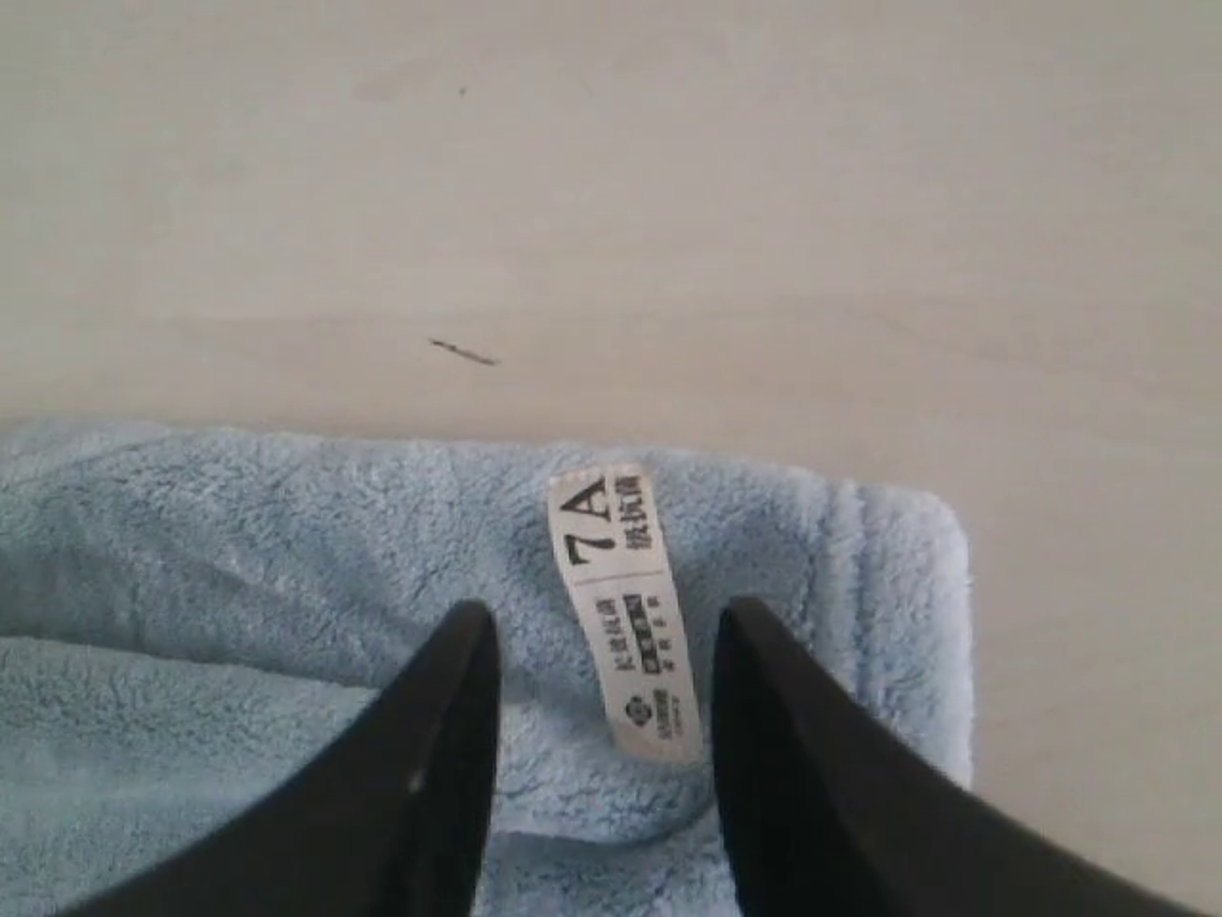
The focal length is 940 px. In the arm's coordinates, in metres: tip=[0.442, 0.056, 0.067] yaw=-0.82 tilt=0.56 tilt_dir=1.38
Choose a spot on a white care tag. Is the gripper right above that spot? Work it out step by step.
White care tag: pixel (608, 545)
Going straight down, the gripper lands at: (703, 619)
Gap right in the picture ≈ -0.017 m
Gap up in the picture ≈ 0.014 m
Picture right, in the arm's axes = (cos(yaw), sin(yaw)) = (cos(-0.82), sin(-0.82)) = (0.682, -0.731)
Picture up, in the arm's axes = (-sin(yaw), cos(yaw)) = (0.731, 0.682)
Move = gap right × picture right + gap up × picture up = -0.017 × (0.682, -0.731) + 0.014 × (0.731, 0.682) = (-0.001, 0.022) m
New position = tip + move = (0.442, 0.056) + (-0.001, 0.022) = (0.441, 0.078) m
Distance to move = √((-0.001)² + 0.022²) = 0.022 m
Lined up (within 0.02 m)? 0.022 ≥ 0.02, so no
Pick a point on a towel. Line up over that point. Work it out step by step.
Towel: pixel (214, 591)
Going straight down, the gripper lands at: (703, 619)
Gap right in the picture ≈ -0.117 m
Gap up in the picture ≈ -0.001 m
Picture right, in the arm's axes = (cos(yaw), sin(yaw)) = (cos(-0.82), sin(-0.82)) = (0.682, -0.731)
Picture up, in the arm's axes = (-sin(yaw), cos(yaw)) = (0.731, 0.682)
Move = gap right × picture right + gap up × picture up = -0.117 × (0.682, -0.731) + (-0.001) × (0.731, 0.682) = (-0.081, 0.085) m
New position = tip + move = (0.442, 0.056) + (-0.081, 0.085) = (0.361, 0.141) m
Distance to move = √((-0.081)² + 0.085²) = 0.117 m
Lined up before moving (within 0.02 m)? 0.117 ≥ 0.02, so no
